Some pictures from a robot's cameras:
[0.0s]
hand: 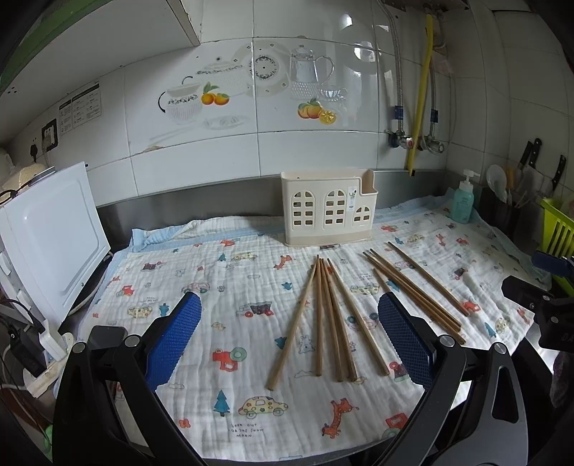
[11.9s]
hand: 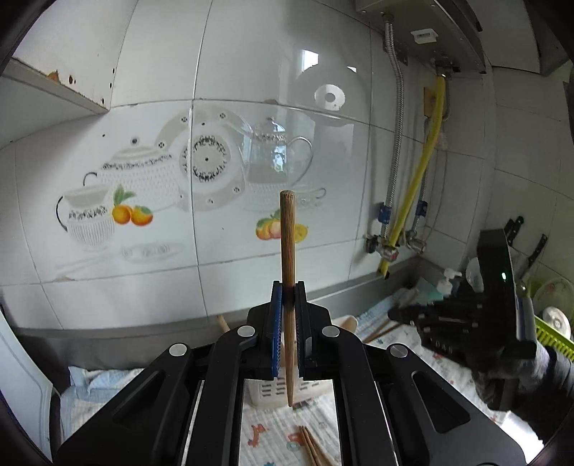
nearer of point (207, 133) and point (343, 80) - point (207, 133)
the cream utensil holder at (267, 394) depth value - 28.1 cm
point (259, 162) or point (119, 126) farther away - point (259, 162)
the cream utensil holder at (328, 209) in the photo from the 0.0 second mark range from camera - 41.7 cm
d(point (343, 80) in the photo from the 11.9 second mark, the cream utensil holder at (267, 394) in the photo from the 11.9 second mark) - 55.8 cm
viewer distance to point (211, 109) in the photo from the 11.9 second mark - 25.9 cm
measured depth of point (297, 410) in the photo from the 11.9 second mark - 29.6 cm
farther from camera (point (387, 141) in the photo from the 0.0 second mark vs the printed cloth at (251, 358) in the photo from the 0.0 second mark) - point (387, 141) in the photo from the 0.0 second mark
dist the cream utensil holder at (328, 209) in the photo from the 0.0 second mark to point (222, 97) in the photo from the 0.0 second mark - 34.9 cm
